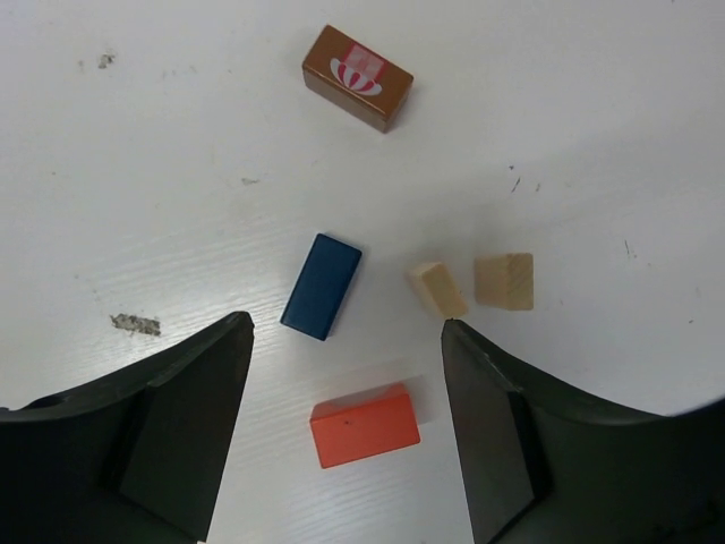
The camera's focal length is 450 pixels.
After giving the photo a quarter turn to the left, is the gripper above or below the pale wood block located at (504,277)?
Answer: below
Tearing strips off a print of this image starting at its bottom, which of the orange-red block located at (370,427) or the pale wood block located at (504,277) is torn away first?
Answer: the orange-red block
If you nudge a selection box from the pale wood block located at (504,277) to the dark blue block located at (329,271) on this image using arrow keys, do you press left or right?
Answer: left
